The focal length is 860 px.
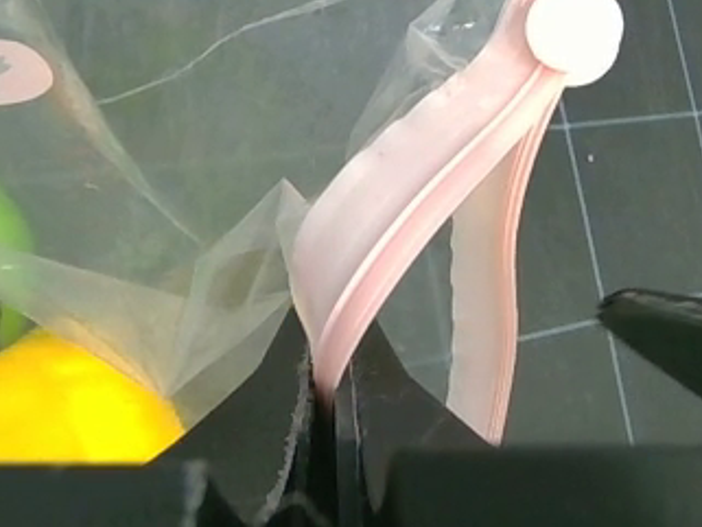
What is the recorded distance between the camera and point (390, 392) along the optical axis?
10.3 centimetres

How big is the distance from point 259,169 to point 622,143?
0.743 feet

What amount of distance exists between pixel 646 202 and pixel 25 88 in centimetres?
34.0

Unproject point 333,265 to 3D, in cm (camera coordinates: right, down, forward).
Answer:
(-0.2, 0.0, 11.5)

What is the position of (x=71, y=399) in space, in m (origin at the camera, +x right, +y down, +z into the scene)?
(-0.072, 0.034, 0.221)

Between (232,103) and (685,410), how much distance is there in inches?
11.99

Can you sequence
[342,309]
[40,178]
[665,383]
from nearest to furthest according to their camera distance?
[342,309] → [40,178] → [665,383]

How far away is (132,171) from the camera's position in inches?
14.06

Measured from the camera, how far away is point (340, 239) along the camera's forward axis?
0.380 feet

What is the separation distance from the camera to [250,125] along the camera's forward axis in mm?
385

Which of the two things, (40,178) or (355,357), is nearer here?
(355,357)

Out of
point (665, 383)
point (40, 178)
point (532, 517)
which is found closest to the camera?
point (532, 517)

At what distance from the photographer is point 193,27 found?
1.263 feet

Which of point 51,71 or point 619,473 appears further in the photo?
point 51,71

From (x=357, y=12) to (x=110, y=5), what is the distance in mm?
118

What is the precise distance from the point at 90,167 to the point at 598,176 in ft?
0.916

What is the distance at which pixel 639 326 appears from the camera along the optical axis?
20.6 centimetres

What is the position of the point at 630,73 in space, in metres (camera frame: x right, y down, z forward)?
(0.166, -0.113, 0.502)

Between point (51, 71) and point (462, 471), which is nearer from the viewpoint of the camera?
point (462, 471)

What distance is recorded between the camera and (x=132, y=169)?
0.358 metres

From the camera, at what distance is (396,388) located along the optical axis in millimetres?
105

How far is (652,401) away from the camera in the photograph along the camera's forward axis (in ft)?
1.565

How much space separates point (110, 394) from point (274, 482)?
16.3cm
